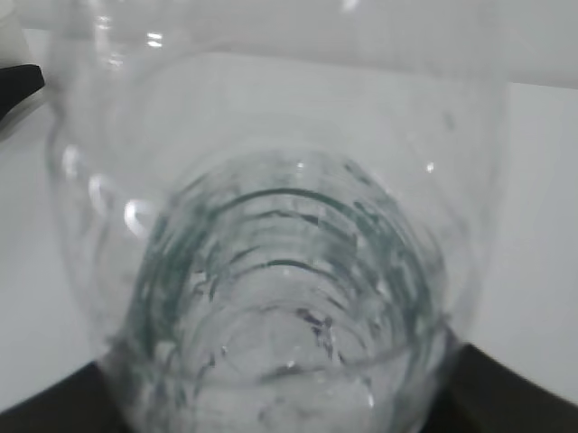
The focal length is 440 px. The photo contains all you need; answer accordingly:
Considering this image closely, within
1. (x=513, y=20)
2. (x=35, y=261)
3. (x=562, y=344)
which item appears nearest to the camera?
(x=562, y=344)

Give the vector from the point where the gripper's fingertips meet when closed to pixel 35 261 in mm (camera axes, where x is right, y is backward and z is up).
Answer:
(-174, -186, -16)

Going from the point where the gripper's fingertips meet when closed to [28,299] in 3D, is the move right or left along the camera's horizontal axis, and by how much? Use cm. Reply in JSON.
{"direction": "left", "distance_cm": 16.6}

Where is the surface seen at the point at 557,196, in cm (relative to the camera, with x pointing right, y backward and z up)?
(18.8, -31.6, 0.3)

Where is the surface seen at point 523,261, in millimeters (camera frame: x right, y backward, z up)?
(145, -279, -38)

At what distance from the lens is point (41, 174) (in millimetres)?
373

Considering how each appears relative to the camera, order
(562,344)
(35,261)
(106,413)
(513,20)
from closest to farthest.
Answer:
(106,413), (562,344), (35,261), (513,20)

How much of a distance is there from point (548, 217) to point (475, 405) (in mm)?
281

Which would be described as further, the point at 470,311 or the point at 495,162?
the point at 495,162

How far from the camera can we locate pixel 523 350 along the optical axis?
9.37 inches

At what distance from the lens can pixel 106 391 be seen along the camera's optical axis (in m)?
0.069

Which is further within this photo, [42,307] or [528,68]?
[528,68]

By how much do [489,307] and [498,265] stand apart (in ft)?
0.106

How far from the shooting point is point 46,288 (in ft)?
0.950

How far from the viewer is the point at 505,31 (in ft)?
1.303

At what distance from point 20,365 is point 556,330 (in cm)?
29.9

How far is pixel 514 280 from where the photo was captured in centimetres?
27.0

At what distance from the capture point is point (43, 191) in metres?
0.357

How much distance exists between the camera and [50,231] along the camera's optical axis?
32.6 cm

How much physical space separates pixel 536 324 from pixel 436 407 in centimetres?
21.2

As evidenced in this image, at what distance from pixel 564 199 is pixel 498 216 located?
50 mm

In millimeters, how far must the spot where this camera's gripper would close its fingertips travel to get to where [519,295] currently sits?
197

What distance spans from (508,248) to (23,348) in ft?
0.989

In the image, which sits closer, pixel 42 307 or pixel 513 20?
pixel 42 307

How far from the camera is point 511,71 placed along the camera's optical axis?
1.385 feet

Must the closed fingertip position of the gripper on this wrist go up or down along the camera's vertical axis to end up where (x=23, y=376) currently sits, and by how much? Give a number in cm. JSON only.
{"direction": "down", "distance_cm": 7.2}

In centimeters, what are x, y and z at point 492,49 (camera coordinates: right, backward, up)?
(18.6, -41.2, 14.0)
